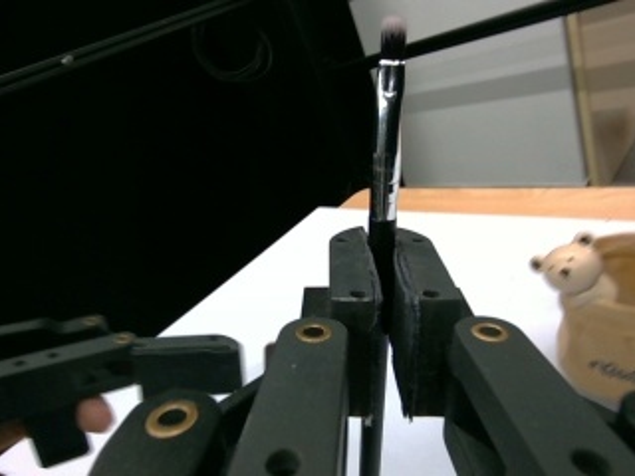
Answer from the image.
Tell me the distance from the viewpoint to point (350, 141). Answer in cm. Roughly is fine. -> About 161 centimeters from the camera.
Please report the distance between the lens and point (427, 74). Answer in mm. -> That's 1532 millimeters.
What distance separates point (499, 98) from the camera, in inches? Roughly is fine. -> Maybe 56 inches.
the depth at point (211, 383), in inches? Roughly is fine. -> The depth is 7 inches.
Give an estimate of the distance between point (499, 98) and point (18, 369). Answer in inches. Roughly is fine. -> About 60 inches, straight-line.
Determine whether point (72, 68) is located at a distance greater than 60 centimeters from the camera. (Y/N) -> Y.
